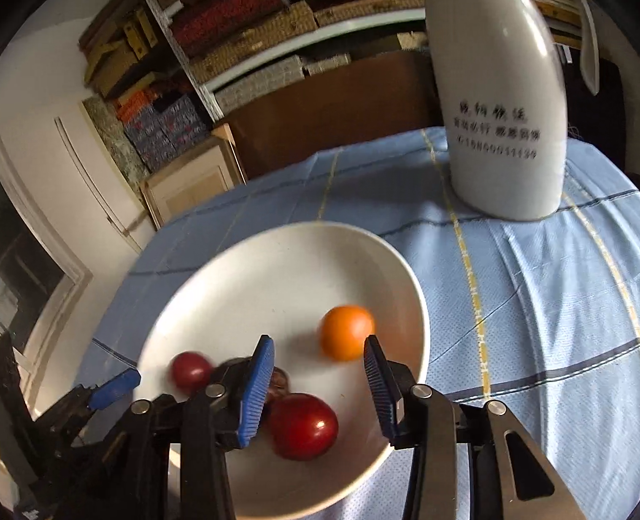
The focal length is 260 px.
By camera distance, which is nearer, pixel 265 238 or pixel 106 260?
pixel 265 238

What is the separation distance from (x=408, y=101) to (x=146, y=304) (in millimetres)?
989

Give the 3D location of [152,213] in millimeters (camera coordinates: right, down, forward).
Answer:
(-918, -269, 1200)

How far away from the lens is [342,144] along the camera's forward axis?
947mm

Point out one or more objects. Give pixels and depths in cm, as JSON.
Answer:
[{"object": "orange fruit", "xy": [347, 333], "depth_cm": 15.2}]

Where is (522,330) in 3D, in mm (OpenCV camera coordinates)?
(137, 45, 132)

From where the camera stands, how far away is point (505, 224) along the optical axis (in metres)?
0.201

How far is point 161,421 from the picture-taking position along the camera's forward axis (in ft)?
0.195

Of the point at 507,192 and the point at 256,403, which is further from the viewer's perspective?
the point at 507,192

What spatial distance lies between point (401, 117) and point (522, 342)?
933 mm

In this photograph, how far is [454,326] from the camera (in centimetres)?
15.9

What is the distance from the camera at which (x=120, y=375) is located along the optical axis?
0.161m

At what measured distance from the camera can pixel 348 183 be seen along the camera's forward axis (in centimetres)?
35.1

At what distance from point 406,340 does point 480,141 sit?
17.8cm

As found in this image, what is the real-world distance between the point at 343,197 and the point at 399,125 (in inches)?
28.65

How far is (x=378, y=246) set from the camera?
19.4 cm

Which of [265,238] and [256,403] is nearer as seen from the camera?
[256,403]

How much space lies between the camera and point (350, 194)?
0.326 m
